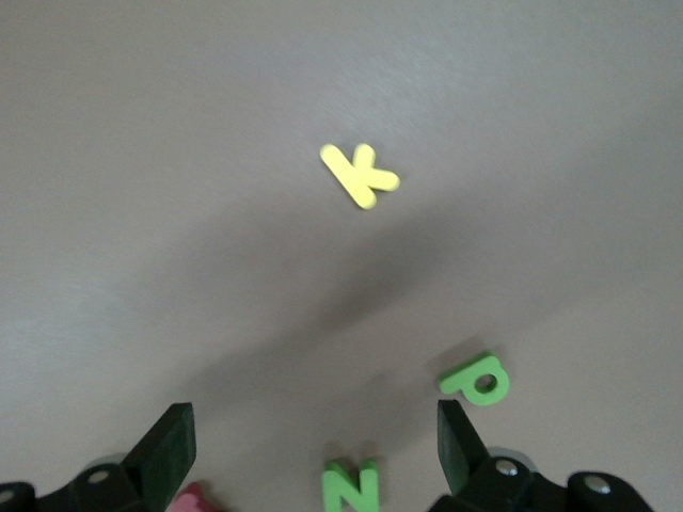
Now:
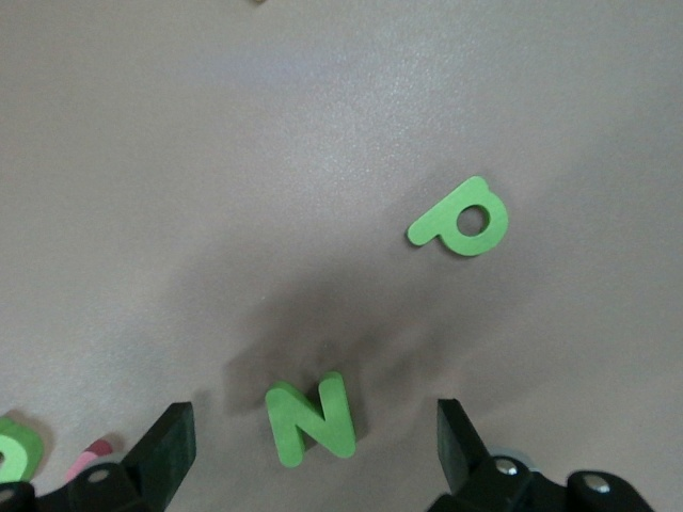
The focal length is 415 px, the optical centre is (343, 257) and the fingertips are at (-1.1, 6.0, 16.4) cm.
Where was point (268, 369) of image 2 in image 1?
[323, 452]
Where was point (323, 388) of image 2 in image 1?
[362, 475]
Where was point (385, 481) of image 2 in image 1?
out of view
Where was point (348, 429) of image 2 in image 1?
[375, 501]
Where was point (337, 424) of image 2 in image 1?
[369, 497]
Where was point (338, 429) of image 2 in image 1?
[369, 501]
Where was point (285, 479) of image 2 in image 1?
out of view
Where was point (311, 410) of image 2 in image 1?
[352, 486]
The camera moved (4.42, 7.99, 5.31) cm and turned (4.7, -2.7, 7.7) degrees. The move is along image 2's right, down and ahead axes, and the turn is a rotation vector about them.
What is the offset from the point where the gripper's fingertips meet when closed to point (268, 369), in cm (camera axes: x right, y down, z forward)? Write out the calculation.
Match in image 1: (323, 452)
Lens distortion: small
Corrected for the turn = (323, 452) rotated by (-4.7, 2.7, -7.7) degrees = (372, 495)
Parallax in y = 495 - 369 = 126 px
Pixels from centre = 495 - 257 = 238 px
Depth = (focal length · move down - pixels from centre · move ahead) / parallax = (415 · 7.99 - 238 · 5.31) / 126 = (3315.85 - 1263.78) / 126 = 2052.07 / 126 = 16.3 cm
Right of the camera = (x - centre x) · depth / focal length = (268 - 343) · 16.3 / 415 = -2.9 cm
Down from the camera = (y - centre y) · depth / focal length = (369 - 257) · 16.3 / 415 = 4.4 cm
Offset = (right, down, depth) - fingertips = (-2.9, 4.4, 16.3) - (-1.1, 6.0, 16.4) = (-1.8, -1.6, -0.1) cm
Between the fingers? maybe
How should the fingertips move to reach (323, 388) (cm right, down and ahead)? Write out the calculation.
Match in image 1: (362, 475)
Lens distortion: small
Corrected for the turn = (362, 475) rotated by (-4.7, 2.7, -7.7) degrees = (416, 515)
Parallax in y = 515 - 388 = 127 px
Pixels from centre = 515 - 257 = 258 px
Depth = (focal length · move down - pixels from centre · move ahead) / parallax = (415 · 7.99 - 258 · 5.31) / 127 = (3315.85 - 1369.98) / 127 = 1945.87 / 127 = 15.3 cm
Right of the camera = (x - centre x) · depth / focal length = (323 - 343) · 15.3 / 415 = -0.7 cm
Down from the camera = (y - centre y) · depth / focal length = (388 - 257) · 15.3 / 415 = 4.8 cm
Offset = (right, down, depth) - fingertips = (-0.7, 4.8, 15.3) - (-1.1, 6.0, 16.4) = (0.4, -1.2, -1.1) cm
Between the fingers? maybe
